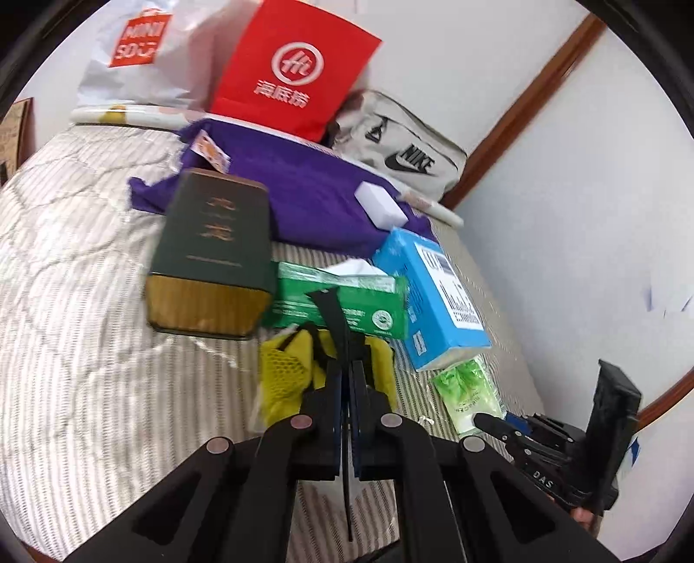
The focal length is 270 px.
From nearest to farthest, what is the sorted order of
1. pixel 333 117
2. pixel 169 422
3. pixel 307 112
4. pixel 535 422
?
pixel 169 422
pixel 535 422
pixel 307 112
pixel 333 117

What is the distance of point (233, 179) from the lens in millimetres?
191

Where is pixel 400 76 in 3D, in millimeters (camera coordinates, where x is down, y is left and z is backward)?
(-532, -135, -451)

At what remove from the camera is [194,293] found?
133 millimetres

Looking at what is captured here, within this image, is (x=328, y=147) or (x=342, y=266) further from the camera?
(x=328, y=147)

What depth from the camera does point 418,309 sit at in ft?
0.85

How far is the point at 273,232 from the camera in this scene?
252 mm

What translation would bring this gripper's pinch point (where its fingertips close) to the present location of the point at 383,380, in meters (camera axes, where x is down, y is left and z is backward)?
(0.024, -0.030, -0.059)

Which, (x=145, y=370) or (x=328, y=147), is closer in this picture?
(x=145, y=370)

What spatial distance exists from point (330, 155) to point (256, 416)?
1.349ft

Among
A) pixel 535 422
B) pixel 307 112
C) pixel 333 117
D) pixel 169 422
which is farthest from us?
pixel 333 117

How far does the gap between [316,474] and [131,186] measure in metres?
0.27

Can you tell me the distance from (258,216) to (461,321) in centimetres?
21.0

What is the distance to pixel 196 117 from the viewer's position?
0.28 meters

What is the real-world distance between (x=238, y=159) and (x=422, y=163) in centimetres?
38.8

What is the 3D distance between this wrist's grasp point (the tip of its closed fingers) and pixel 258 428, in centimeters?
7.8

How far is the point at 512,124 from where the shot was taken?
552mm

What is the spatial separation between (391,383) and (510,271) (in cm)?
62.9

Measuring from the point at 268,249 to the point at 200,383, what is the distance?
10.0 cm

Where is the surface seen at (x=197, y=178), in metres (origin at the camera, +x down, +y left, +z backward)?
(-0.096, 0.114, -0.170)

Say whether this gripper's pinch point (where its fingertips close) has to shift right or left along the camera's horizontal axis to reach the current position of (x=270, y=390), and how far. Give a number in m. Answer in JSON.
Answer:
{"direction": "left", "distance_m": 0.042}

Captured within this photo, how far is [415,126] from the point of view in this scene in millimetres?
469

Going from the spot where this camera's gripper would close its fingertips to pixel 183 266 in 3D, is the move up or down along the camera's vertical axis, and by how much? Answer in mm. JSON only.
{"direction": "up", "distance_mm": 53}

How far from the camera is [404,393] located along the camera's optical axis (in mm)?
237

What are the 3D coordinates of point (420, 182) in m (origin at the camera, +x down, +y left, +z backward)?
(-0.265, -0.174, -0.538)

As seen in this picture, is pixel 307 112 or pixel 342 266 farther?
pixel 307 112

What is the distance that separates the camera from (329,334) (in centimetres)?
18.9
